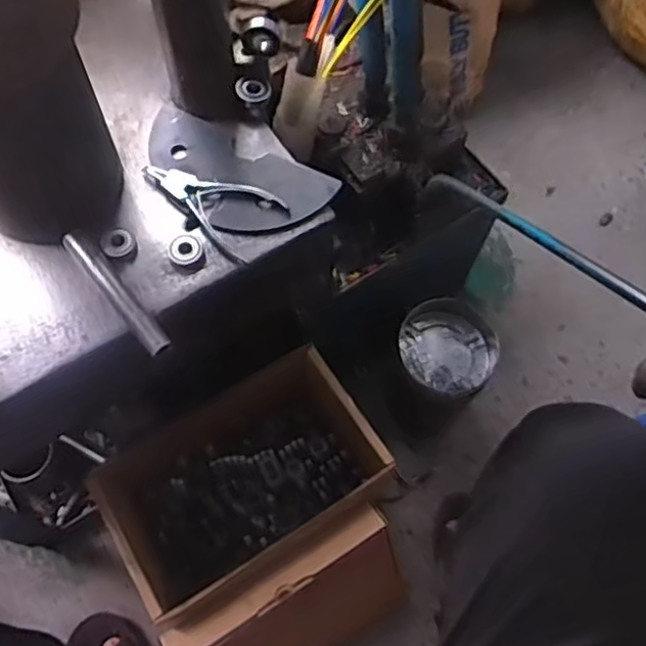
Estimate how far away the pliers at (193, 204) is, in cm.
61.5
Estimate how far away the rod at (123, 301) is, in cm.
56.9
